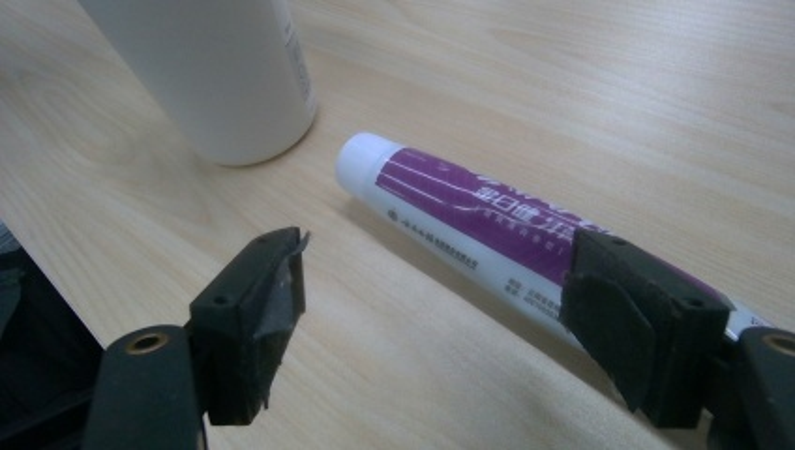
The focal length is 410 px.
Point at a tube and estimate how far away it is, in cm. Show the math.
Position in the image: (497, 231)
Opposite edges: (451, 265), (500, 183)
Size in the image = sqrt((500 - 451)^2 + (265 - 183)^2) = 96 px
Real size: about 3.3 cm
Distance from the camera = focal length * real size / size in the image = 410 * 3.3 / 96 = 14.1 cm
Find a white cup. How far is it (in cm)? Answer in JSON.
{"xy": [210, 51], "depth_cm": 15.7}
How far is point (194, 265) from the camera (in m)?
0.18
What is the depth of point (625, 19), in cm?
23.9
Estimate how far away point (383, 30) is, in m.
0.27
